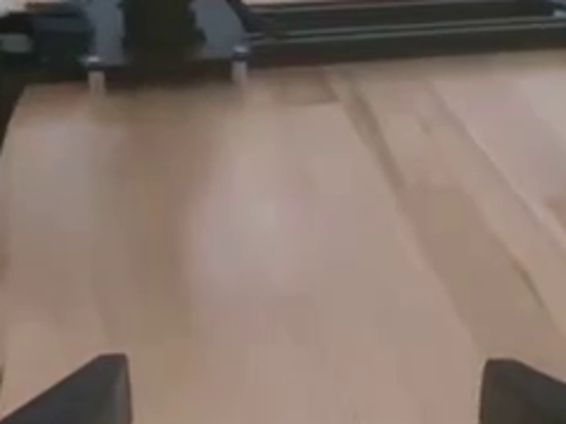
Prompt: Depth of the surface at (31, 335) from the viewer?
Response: Its depth is about 384 mm.

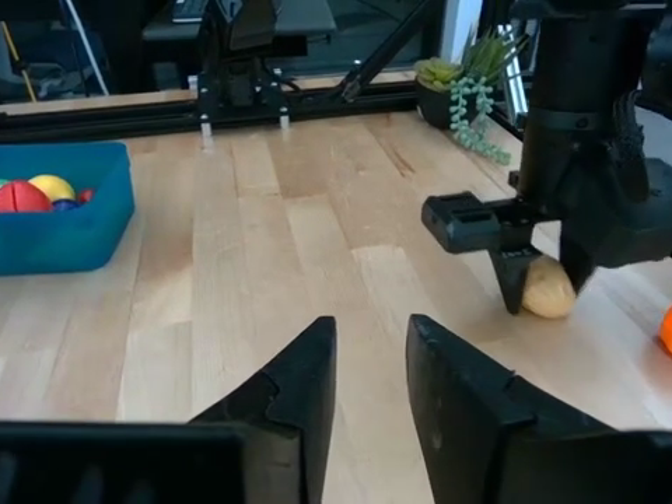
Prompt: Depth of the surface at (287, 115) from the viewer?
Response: Its depth is about 618 mm.

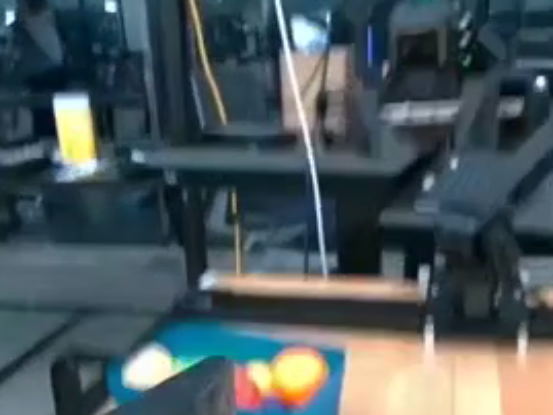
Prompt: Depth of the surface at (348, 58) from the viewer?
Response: Its depth is about 1281 mm.

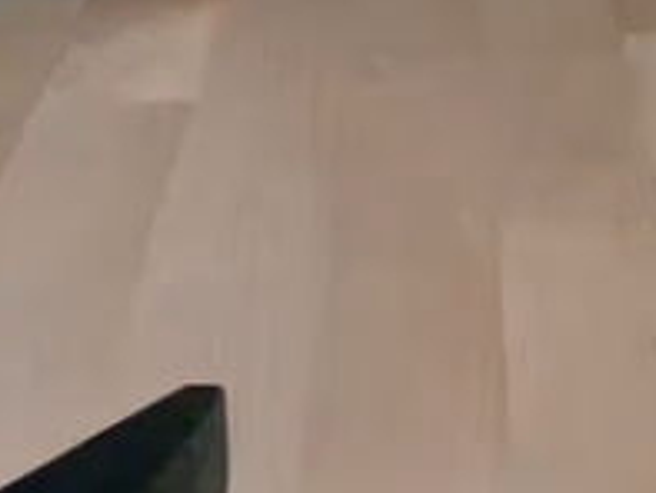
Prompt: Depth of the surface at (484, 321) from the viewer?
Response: Its depth is about 265 mm.

